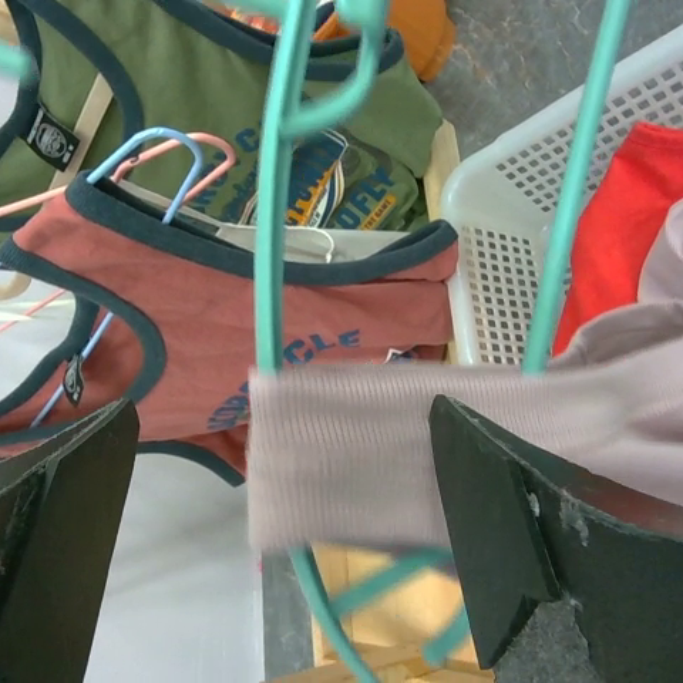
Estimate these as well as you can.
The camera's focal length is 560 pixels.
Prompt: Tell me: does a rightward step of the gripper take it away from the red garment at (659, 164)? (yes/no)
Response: no

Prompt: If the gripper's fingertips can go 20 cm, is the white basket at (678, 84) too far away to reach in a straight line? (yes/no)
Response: yes

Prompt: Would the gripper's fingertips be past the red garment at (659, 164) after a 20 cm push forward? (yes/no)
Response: no

